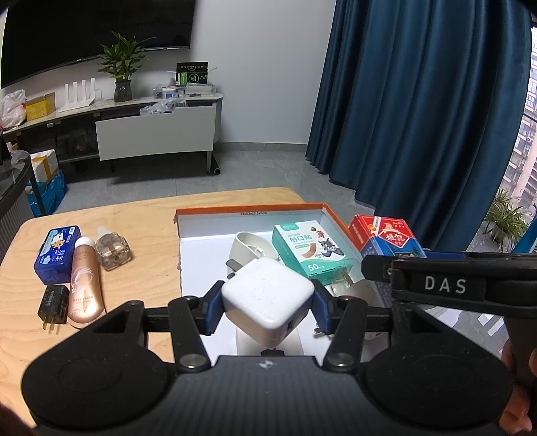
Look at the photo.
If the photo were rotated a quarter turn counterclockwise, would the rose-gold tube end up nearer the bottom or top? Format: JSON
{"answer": "bottom"}

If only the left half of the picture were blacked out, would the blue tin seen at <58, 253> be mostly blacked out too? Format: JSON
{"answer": "yes"}

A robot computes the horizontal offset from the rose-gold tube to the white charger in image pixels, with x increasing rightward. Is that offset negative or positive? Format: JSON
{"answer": "positive"}

